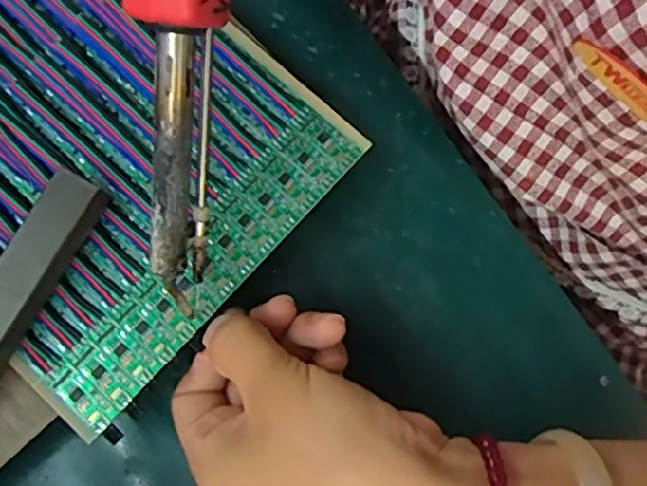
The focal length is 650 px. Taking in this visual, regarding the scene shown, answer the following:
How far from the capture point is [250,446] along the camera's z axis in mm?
218

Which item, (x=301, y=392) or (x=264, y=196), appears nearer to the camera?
(x=301, y=392)

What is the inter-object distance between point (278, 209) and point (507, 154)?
0.100 m

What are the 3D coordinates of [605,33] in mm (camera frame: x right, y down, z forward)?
(87, -65, 201)

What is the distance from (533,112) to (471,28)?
46 millimetres

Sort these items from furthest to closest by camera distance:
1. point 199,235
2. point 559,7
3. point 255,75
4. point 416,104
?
point 416,104, point 255,75, point 199,235, point 559,7

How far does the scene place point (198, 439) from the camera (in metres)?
0.238

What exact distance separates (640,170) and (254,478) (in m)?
0.182

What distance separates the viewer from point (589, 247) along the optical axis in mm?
323

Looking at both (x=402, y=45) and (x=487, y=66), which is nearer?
(x=487, y=66)

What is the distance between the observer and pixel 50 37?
28.0 centimetres

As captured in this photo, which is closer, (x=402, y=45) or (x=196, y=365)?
(x=196, y=365)

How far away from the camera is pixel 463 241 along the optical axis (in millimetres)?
295

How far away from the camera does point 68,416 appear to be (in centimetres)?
25.6

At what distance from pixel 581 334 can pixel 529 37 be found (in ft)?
0.429

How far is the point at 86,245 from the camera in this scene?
0.267 m

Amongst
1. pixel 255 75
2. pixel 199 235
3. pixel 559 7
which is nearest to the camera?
pixel 559 7

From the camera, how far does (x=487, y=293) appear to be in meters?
0.289

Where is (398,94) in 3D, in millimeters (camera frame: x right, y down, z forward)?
(36, -72, 312)

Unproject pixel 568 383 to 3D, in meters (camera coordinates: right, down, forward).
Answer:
(0.106, 0.061, 0.282)

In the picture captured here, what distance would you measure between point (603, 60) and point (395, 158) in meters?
0.114

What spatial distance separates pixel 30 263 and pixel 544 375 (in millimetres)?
216

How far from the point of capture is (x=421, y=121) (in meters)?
0.310
